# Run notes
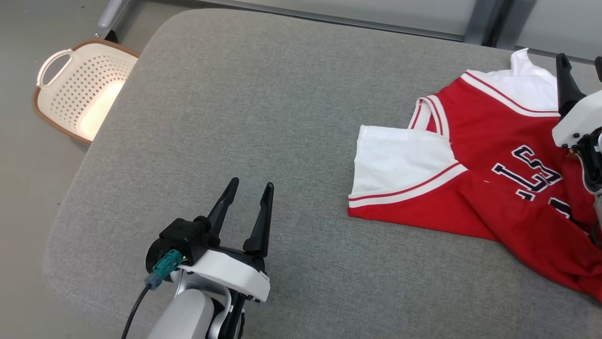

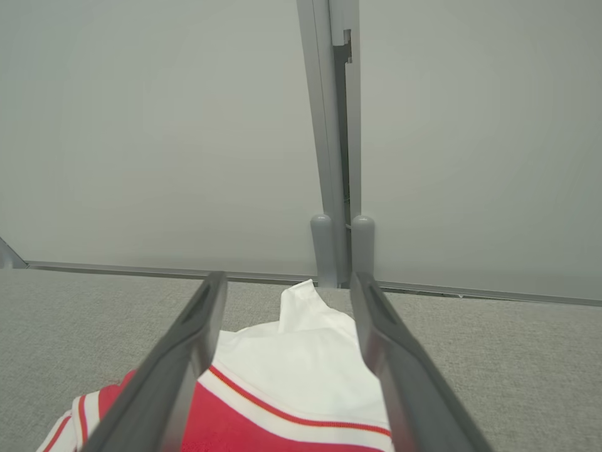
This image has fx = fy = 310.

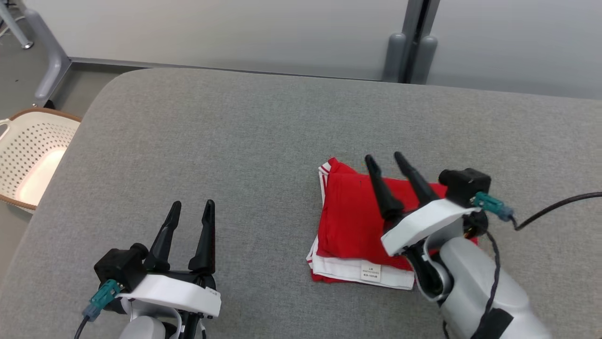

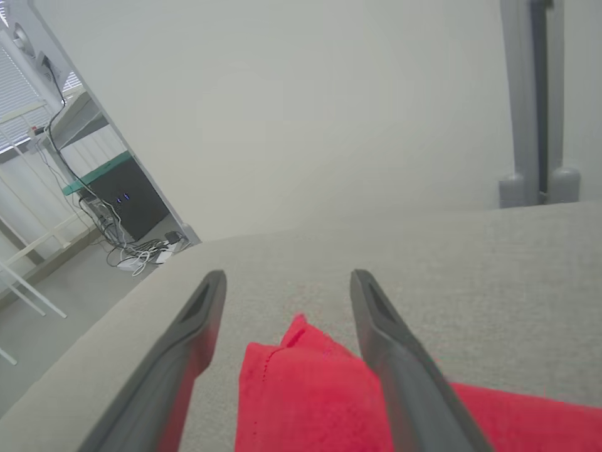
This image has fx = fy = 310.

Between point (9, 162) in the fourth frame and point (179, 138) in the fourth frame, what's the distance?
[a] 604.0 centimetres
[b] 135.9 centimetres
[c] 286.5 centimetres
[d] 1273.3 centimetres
[c]

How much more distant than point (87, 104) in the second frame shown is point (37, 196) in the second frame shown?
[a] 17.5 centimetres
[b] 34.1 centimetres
[a]

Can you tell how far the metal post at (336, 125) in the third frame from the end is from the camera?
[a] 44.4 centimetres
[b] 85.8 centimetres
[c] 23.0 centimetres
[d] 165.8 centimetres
[a]

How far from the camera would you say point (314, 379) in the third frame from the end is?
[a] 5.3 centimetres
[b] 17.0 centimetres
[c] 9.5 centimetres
[b]

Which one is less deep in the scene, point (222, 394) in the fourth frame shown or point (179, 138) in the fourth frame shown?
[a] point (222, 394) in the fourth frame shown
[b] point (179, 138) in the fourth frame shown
[a]

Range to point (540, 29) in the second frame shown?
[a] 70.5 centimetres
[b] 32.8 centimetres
[b]

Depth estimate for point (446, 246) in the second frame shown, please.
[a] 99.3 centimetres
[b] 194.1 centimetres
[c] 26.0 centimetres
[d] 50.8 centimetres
[d]

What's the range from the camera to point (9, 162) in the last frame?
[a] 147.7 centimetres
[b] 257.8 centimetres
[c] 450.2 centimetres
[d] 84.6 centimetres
[b]

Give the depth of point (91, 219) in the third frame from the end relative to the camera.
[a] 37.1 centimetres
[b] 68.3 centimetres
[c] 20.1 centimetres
[b]

